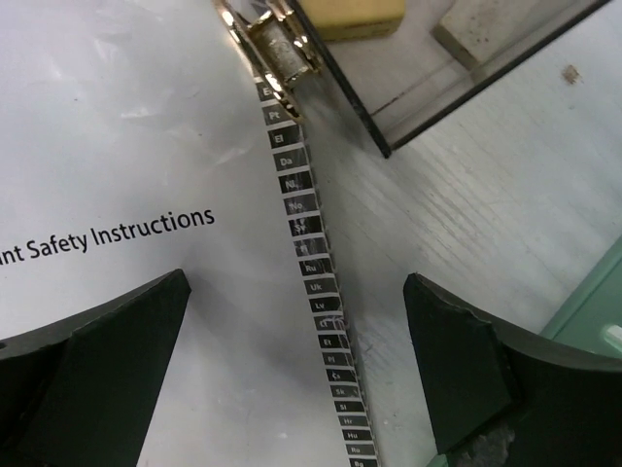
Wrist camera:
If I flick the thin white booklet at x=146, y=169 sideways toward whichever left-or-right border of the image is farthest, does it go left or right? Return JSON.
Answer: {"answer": "right"}
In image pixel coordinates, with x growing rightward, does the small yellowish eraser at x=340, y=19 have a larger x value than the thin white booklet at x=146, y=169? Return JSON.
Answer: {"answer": "yes"}
